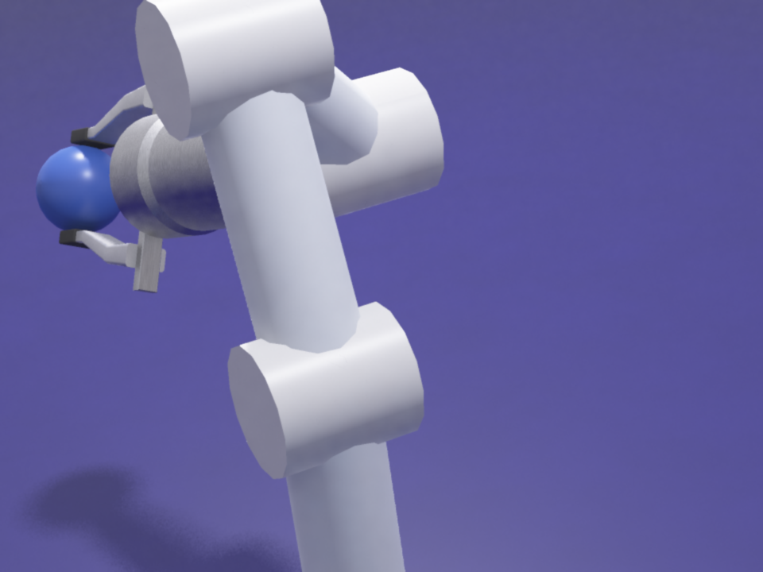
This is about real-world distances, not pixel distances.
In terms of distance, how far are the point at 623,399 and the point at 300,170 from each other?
0.389 meters

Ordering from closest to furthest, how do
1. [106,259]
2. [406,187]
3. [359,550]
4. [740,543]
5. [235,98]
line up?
[235,98] < [359,550] < [406,187] < [740,543] < [106,259]

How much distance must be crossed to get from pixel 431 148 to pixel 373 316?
0.104 m

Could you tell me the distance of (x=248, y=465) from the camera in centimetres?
104.7

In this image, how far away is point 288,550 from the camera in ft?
3.123

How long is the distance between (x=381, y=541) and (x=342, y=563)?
0.019 metres

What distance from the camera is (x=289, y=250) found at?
2.408 ft

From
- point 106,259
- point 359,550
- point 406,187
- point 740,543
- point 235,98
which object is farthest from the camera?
point 106,259

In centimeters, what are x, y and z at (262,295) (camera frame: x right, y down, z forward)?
(-4.9, 0.4, 74.1)

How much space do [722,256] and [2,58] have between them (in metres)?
1.072

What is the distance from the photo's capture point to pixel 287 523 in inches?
38.53

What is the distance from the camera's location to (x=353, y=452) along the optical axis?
0.753 metres

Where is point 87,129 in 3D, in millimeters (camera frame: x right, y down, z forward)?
(-170, -90, 1035)

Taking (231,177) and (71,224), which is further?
(71,224)

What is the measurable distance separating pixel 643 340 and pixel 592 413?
101 millimetres

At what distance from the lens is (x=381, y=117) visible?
0.813 metres

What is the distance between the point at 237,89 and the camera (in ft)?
2.365

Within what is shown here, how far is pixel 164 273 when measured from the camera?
1.351 m

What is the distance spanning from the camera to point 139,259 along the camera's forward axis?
0.971 m

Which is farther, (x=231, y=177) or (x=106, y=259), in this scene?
(x=106, y=259)

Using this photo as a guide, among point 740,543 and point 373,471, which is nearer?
point 373,471

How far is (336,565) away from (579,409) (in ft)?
1.048

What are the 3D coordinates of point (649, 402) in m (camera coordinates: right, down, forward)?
(0.158, 0.069, 1.055)
